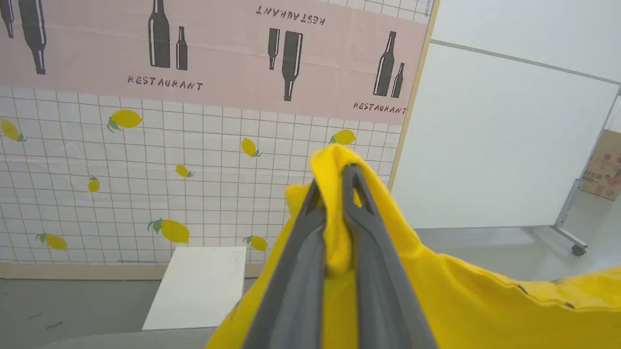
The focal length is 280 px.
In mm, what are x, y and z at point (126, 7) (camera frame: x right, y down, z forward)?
(-410, -371, 602)

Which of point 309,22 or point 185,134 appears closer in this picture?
point 309,22

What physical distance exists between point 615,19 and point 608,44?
0.103 meters

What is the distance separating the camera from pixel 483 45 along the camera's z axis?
0.965m

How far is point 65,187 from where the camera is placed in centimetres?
76.5

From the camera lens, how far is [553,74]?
1055 mm

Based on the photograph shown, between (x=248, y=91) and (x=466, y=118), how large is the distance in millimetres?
863

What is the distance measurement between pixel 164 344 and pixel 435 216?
3.803ft

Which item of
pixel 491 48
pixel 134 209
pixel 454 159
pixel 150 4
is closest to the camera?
pixel 150 4

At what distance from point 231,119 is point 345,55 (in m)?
0.356

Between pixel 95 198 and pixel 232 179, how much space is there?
0.369 m

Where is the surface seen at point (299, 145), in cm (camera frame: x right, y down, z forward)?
(-3.3, -8.9, 82.6)

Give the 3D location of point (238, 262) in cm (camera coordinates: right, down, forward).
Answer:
(-21.9, 26.8, 89.2)

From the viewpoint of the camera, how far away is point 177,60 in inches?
26.38

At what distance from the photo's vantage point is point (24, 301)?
819 millimetres

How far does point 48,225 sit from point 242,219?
0.532m

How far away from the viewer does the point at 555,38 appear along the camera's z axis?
994 mm

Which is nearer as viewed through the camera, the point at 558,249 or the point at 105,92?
the point at 105,92

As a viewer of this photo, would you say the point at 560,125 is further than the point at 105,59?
Yes

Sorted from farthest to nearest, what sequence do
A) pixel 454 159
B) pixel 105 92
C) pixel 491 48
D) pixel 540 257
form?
pixel 540 257
pixel 454 159
pixel 491 48
pixel 105 92

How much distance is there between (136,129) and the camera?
726 mm

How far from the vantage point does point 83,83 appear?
65.6 centimetres

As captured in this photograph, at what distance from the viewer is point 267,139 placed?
80.1cm
